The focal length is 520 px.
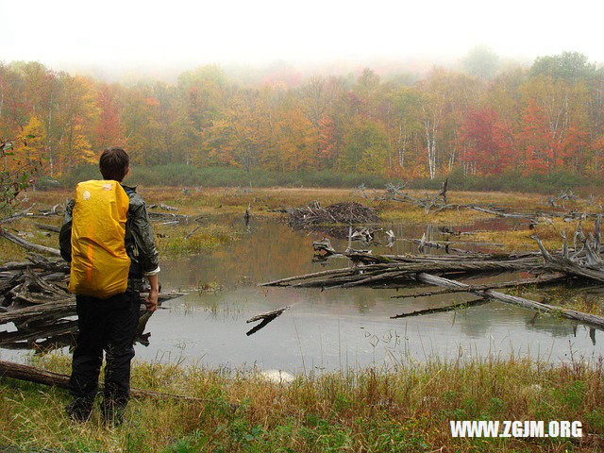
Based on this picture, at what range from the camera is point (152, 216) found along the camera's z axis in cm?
2984

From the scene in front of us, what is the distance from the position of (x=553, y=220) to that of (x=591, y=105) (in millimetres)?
49656

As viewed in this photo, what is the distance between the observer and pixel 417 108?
73125mm

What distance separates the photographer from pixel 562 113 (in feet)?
207

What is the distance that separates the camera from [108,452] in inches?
152

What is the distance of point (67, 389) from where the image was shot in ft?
17.9

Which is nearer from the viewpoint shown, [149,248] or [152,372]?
[149,248]

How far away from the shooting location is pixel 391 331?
9.45 meters

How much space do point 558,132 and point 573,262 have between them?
59727 millimetres

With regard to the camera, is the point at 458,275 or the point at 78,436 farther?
the point at 458,275

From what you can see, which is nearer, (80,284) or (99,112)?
(80,284)

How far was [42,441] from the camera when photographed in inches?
161

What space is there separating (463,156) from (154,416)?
6520cm

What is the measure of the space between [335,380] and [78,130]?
2246 inches

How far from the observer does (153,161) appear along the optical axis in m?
77.3

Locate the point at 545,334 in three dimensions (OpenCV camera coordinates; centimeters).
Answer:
(427, 189, 917)

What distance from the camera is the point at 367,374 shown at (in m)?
6.18

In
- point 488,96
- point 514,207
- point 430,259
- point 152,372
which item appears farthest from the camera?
point 488,96

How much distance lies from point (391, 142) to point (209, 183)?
25810 mm

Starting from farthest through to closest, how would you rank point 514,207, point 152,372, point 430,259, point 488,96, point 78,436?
1. point 488,96
2. point 514,207
3. point 430,259
4. point 152,372
5. point 78,436

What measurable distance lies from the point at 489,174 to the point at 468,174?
180 inches

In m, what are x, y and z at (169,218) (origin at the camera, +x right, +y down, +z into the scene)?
(-7.62, -0.46, 30.12)

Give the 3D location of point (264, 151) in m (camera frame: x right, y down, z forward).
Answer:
(-5.15, -10.37, 72.38)
